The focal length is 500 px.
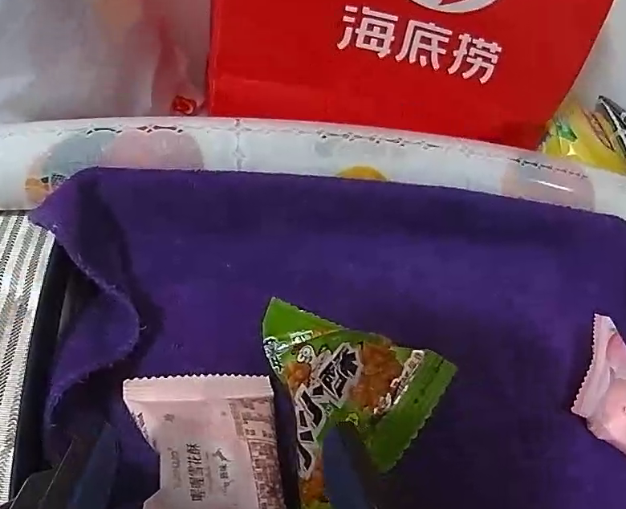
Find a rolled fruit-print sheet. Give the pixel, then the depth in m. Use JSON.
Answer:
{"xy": [208, 144], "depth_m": 0.218}

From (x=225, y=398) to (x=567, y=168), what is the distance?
257mm

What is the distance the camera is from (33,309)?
187 mm

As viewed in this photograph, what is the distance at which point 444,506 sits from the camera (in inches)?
6.45

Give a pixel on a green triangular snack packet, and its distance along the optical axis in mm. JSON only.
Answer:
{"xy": [356, 377], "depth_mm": 139}

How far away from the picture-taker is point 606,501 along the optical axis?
0.178 metres

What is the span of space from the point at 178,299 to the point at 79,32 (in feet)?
0.456

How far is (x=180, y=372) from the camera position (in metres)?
0.177

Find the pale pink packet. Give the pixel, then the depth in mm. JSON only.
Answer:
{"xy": [216, 474], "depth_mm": 135}

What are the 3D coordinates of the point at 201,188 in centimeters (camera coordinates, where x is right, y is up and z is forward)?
(-4.8, 3.0, 21.4)

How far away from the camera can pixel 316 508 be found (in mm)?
136

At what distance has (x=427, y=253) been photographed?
253mm

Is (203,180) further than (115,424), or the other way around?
(203,180)

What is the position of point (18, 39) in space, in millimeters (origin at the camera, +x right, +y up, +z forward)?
(-127, 103, 181)

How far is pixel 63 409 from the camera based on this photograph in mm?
134

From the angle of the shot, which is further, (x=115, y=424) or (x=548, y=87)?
(x=548, y=87)

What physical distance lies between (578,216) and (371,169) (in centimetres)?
14.3

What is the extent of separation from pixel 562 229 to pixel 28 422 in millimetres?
289

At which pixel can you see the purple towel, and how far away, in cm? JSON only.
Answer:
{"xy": [368, 257], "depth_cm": 24.2}

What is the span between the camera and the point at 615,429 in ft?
0.640

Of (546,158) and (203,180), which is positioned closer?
(203,180)
